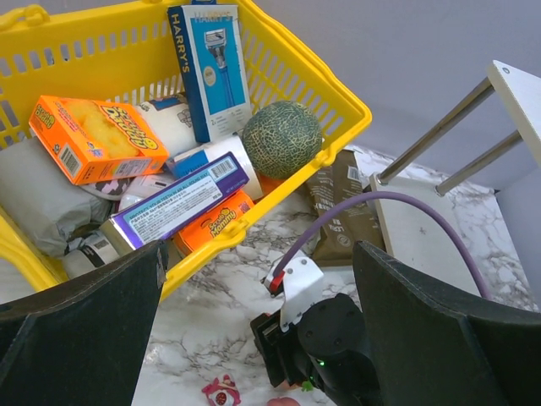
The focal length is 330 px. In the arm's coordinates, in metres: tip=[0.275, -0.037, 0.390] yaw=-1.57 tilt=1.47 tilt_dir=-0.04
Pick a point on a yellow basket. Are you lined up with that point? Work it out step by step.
Yellow basket: at (112, 52)
Where the gripper would land, going straight down: (166, 365)
Error right in the picture: about -0.151 m
Error up in the picture: about 0.341 m
Picture right, in the arm's axes = (cos(yaw), sin(yaw)) = (cos(-1.57), sin(-1.57)) = (0.001, -1.000)
Picture up, in the arm's axes = (-sin(yaw), cos(yaw)) = (1.000, 0.001)
Move = error right * picture right + error up * picture up = -0.151 * (0.001, -1.000) + 0.341 * (1.000, 0.001) = (0.341, 0.151) m
Target = tip + move = (0.275, -0.037) + (0.341, 0.151) = (0.616, 0.114) m
Length of the move = sqrt(0.341^2 + 0.151^2) = 0.373 m
Lined up (within 0.02 m)? 0.373 >= 0.02, so no
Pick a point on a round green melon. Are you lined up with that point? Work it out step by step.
Round green melon: at (282, 137)
Where the gripper would land, going straight down: (166, 365)
Error right in the picture: about 0.087 m
Error up in the picture: about 0.262 m
Picture right, in the arm's axes = (cos(yaw), sin(yaw)) = (cos(-1.57), sin(-1.57)) = (0.001, -1.000)
Picture up, in the arm's axes = (-sin(yaw), cos(yaw)) = (1.000, 0.001)
Move = error right * picture right + error up * picture up = 0.087 * (0.001, -1.000) + 0.262 * (1.000, 0.001) = (0.262, -0.087) m
Target = tip + move = (0.275, -0.037) + (0.262, -0.087) = (0.537, -0.124) m
Length of the move = sqrt(0.262^2 + (-0.087)^2) = 0.276 m
Lined up (within 0.02 m)? 0.276 >= 0.02, so no
